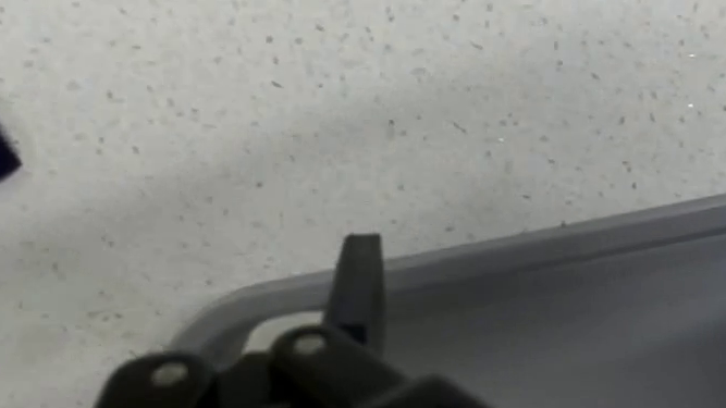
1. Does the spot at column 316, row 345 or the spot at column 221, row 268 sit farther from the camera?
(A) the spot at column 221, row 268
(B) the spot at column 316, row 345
(A)
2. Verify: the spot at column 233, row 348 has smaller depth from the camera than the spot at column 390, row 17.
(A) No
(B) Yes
(A)
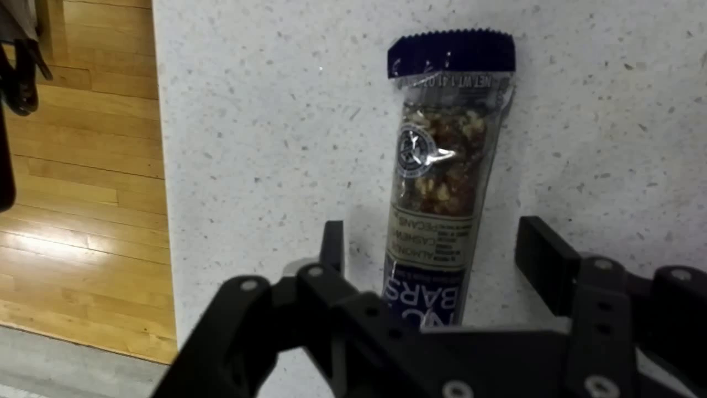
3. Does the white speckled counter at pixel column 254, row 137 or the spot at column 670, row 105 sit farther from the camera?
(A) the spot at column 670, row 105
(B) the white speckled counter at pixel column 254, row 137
(B)
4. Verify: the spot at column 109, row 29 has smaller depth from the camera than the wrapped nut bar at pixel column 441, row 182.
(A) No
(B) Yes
(A)
